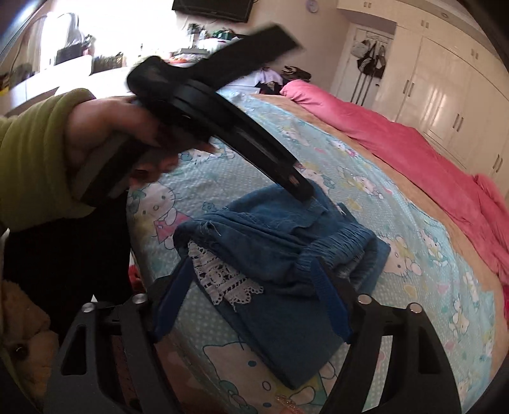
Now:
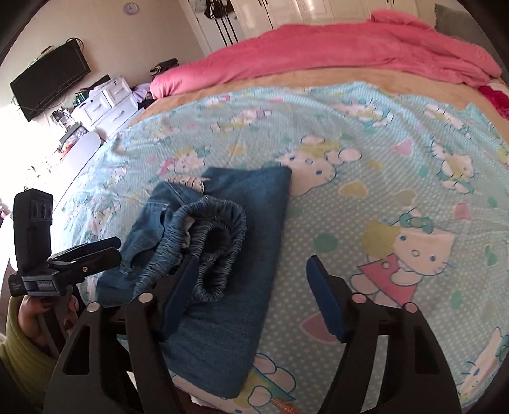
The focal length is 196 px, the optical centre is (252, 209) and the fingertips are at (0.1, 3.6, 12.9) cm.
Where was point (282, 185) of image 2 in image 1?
[384, 259]
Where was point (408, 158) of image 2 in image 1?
[440, 296]
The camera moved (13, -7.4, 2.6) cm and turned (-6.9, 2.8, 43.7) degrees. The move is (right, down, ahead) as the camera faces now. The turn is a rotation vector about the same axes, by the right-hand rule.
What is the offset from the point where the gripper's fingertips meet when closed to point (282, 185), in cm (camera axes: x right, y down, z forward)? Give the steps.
In image 1: (384, 259)
Lens distortion: too large to triangulate
Depth ≈ 20.0 cm
Right of the camera = (x − centre x) × depth ÷ focal length = (282 − 252) × 20.0 ÷ 196 = 3.1 cm
Down from the camera = (y − centre y) × depth ÷ focal length = (185 − 209) × 20.0 ÷ 196 = -2.4 cm
Offset = (right, down, depth) − fingertips = (3.1, -2.4, 20.0) − (0.1, 3.6, 12.9) = (3.0, -6.0, 7.1) cm
Between the fingers? no
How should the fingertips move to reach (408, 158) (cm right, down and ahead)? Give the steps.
In image 1: (440, 296)
Lens distortion: too large to triangulate
Depth ≈ 18.8 cm
Right of the camera ≈ 20.3 cm
Down from the camera ≈ -6.7 cm
Offset = (right, down, depth) − fingertips = (20.3, -6.7, 18.8) − (0.1, 3.6, 12.9) = (20.2, -10.3, 5.9) cm
Between the fingers? no
